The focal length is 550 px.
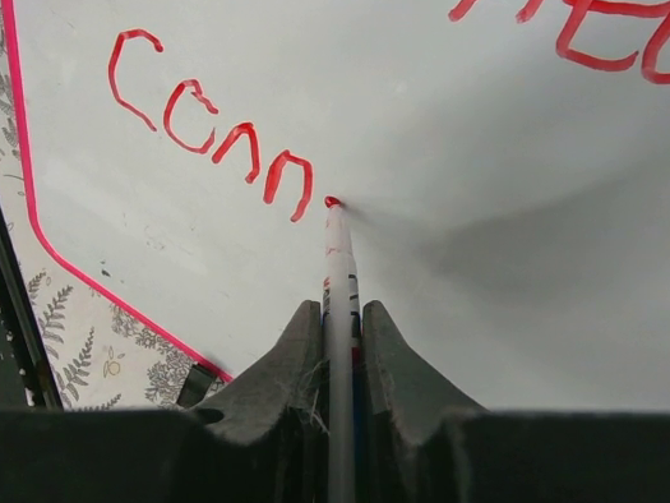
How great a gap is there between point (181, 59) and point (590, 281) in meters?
0.157

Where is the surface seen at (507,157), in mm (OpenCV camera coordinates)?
(50, -27, 157)

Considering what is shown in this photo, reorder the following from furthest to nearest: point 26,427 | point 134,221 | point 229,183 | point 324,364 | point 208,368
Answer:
point 208,368 > point 134,221 > point 229,183 > point 324,364 > point 26,427

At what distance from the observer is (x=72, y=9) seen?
8.27 inches

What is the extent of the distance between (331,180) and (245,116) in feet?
0.128

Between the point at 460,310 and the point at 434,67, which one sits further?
the point at 460,310

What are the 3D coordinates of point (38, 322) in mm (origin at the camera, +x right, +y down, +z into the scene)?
(-181, 43, 340)

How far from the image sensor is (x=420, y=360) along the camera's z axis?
0.099m

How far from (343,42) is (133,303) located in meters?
0.205

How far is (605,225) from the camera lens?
154 millimetres

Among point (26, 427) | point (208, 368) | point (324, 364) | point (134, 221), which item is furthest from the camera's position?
point (208, 368)

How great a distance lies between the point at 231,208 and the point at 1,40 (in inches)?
9.53

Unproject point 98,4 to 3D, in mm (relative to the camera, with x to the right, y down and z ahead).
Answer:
(-87, -91, 202)

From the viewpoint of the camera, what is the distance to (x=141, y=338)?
0.331 m

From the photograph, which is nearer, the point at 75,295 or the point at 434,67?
the point at 434,67

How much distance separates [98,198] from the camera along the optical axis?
271 millimetres

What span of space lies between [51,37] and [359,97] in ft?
0.458

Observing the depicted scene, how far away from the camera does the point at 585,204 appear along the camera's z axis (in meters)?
0.154

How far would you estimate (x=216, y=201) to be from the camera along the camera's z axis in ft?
0.753

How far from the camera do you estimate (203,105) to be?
204 mm

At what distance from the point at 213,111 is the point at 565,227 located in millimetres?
129

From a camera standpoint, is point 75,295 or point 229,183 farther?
point 75,295

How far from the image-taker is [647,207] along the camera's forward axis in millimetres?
146
